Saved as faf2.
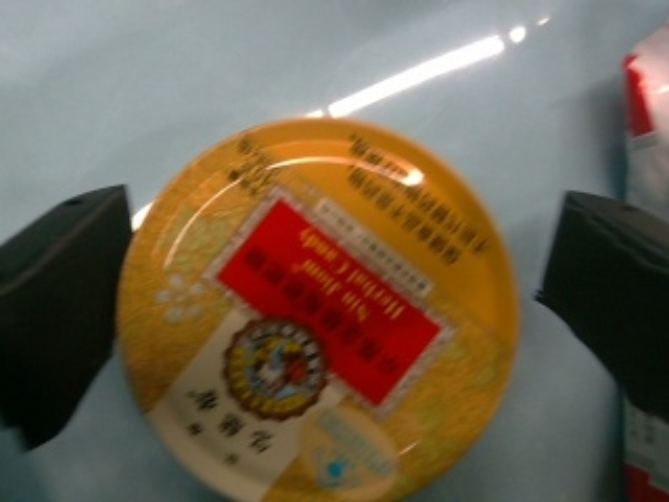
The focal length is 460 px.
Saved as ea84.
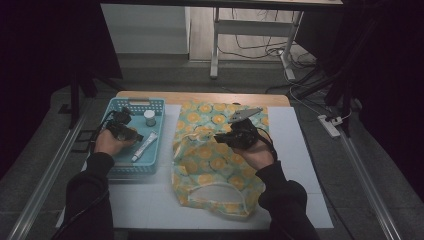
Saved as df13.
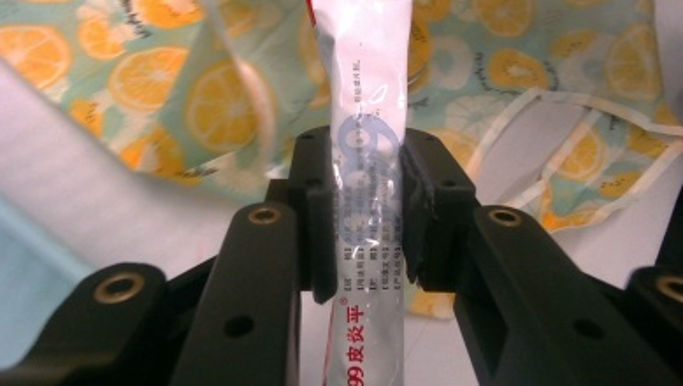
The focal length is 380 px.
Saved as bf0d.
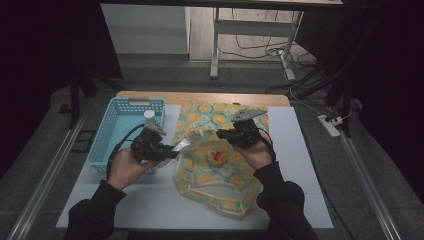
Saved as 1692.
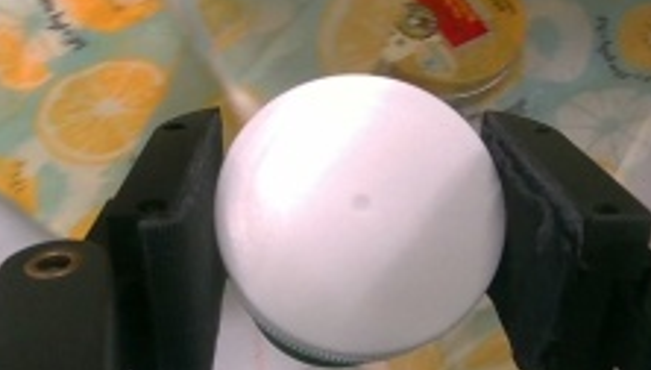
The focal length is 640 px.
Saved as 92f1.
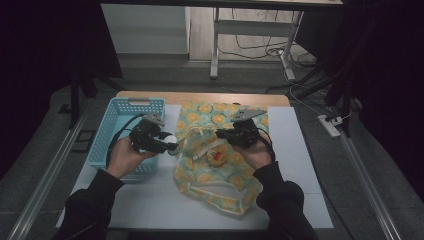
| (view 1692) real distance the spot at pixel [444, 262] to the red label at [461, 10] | 20 centimetres |
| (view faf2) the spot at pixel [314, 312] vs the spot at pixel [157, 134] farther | the spot at pixel [157, 134] |
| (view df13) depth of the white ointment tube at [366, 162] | 9 centimetres |
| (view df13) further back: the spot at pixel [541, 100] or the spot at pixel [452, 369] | the spot at pixel [541, 100] |
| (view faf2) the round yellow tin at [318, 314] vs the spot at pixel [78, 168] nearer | the round yellow tin at [318, 314] |
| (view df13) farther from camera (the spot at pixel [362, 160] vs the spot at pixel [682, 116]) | the spot at pixel [682, 116] |
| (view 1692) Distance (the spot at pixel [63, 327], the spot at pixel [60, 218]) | 18 centimetres |
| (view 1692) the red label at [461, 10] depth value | 26 centimetres |
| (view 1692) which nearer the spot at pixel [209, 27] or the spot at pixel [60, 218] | the spot at pixel [209, 27] |
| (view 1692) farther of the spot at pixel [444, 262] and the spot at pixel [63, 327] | the spot at pixel [444, 262] |
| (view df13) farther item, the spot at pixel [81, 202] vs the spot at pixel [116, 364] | the spot at pixel [81, 202] |
